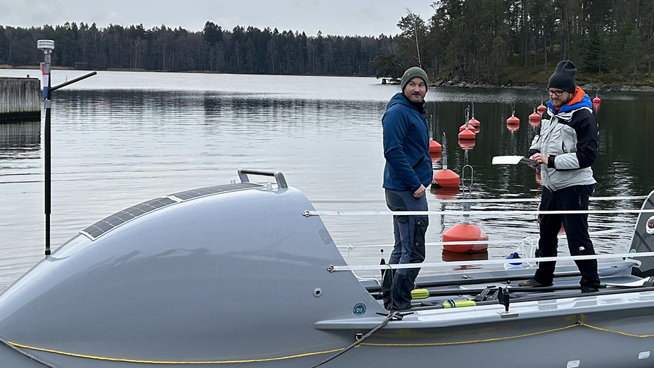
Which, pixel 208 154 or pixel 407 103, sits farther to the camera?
pixel 208 154

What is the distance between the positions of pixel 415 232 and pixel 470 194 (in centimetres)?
1180

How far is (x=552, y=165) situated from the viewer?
6780 millimetres

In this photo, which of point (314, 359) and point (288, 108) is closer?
point (314, 359)

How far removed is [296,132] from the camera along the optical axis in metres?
35.0

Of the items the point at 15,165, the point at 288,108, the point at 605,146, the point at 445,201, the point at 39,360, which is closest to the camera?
the point at 39,360

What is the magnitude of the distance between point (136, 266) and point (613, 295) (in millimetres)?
4090

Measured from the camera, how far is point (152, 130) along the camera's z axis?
113 ft

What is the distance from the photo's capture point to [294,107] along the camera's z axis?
5580cm

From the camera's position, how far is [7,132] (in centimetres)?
3280

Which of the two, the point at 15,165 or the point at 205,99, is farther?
the point at 205,99

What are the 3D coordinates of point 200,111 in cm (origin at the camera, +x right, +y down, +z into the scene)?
(-814, -477, 4836)

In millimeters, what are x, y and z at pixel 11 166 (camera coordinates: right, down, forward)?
(-9026, -550, 22047)

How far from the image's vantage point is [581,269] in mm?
7161

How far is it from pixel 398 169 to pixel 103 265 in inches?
98.0

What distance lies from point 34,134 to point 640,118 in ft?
112

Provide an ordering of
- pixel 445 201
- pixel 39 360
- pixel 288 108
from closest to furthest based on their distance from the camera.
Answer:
pixel 39 360 → pixel 445 201 → pixel 288 108

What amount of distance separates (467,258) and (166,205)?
7053mm

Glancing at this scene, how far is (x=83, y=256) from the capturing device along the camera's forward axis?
18.2ft

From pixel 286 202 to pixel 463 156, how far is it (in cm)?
2108

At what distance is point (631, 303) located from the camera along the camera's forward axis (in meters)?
6.22

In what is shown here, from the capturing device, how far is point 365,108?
5577cm

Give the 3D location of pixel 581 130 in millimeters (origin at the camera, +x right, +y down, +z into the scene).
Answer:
(2407, -502, 6629)
